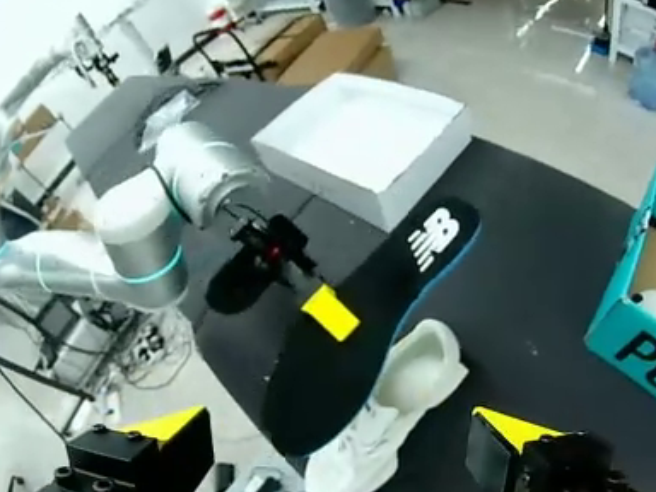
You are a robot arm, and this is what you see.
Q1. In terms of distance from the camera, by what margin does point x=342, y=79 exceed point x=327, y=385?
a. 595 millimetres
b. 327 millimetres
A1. a.

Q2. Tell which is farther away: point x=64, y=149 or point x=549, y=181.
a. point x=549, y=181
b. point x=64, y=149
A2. b.

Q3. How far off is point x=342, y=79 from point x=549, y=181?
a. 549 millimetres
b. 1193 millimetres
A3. a.

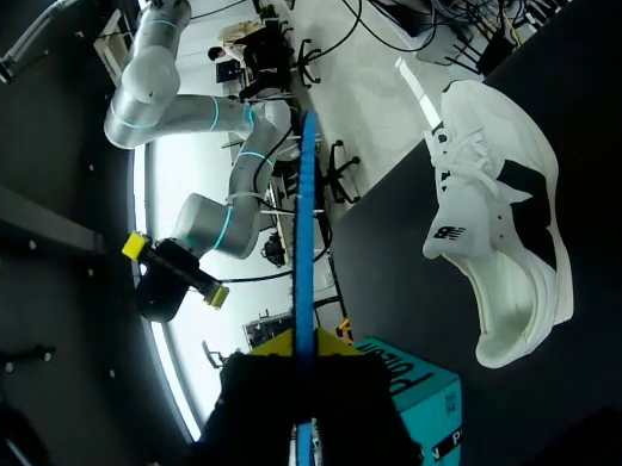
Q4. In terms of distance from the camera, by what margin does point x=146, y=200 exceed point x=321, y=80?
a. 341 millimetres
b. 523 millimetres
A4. b.

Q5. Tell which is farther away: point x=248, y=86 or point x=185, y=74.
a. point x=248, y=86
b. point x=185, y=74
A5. b.

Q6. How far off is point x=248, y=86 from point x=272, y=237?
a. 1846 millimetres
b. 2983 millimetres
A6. a.

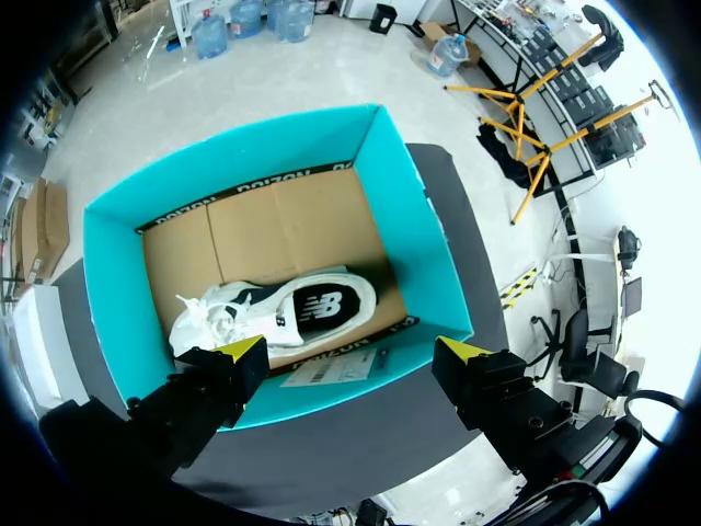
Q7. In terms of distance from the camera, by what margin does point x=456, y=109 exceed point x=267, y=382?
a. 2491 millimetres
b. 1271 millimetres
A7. b.

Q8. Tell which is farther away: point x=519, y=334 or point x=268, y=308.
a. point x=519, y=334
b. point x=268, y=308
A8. a.

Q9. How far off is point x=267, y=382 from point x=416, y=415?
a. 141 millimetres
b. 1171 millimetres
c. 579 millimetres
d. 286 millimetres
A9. d.

